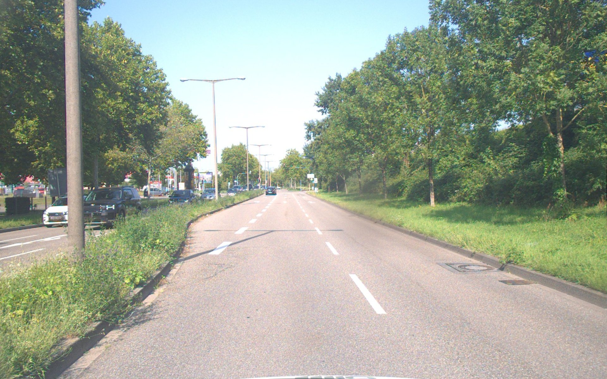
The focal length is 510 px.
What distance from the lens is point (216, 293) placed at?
7550 mm

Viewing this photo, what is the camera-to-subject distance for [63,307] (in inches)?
205

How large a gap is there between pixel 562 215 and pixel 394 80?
53.0ft

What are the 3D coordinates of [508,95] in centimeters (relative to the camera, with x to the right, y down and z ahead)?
(551, -239, 1405)

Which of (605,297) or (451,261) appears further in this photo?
(451,261)

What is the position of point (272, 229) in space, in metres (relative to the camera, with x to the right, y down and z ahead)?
(-1.40, 1.62, 19.91)

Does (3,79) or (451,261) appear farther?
(3,79)

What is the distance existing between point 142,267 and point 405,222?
13679 millimetres

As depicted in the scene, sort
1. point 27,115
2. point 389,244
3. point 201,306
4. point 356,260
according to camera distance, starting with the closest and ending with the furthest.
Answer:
point 201,306
point 356,260
point 389,244
point 27,115

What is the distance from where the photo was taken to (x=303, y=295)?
7476 mm

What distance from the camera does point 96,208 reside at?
843 inches

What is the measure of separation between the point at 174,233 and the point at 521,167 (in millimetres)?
22057

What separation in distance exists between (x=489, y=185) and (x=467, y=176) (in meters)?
8.08

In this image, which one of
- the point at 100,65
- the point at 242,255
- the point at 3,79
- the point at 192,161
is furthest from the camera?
the point at 192,161

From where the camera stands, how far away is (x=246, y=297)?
723 cm

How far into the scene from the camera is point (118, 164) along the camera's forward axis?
6358 centimetres

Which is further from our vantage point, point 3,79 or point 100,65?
point 100,65

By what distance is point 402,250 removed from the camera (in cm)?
1330

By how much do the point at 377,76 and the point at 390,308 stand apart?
2646 centimetres

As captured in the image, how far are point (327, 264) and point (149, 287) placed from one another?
4.17 meters

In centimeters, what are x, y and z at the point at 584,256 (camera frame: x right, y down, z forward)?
(454, 110, 839)

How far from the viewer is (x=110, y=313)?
5378 millimetres

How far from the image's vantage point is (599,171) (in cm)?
1932
